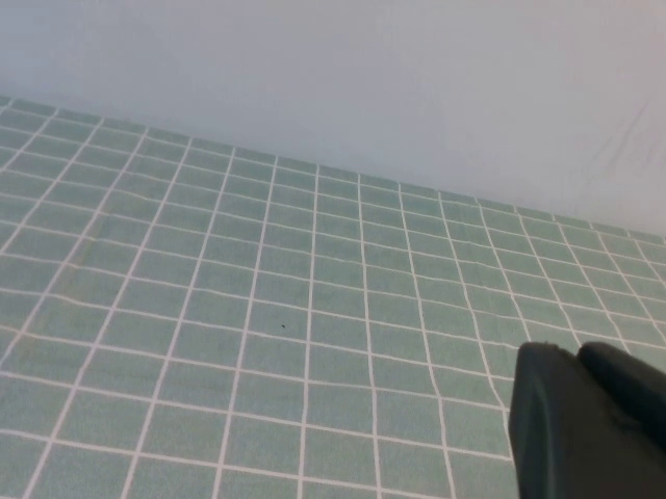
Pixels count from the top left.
Along the camera's viewing axis, the spot at pixel <225, 435> is 39cm out.
The spot at pixel <651, 129> is at a depth of 73cm.
The actual distance between the spot at pixel <225, 435> and the spot at pixel <299, 148> is close to 43cm.
Relative to the camera, the spot at pixel <299, 148> sits at a depth of 75cm.
Between the spot at pixel <203, 101> and the spot at pixel <308, 428>, the lens is nearest to the spot at pixel <308, 428>.
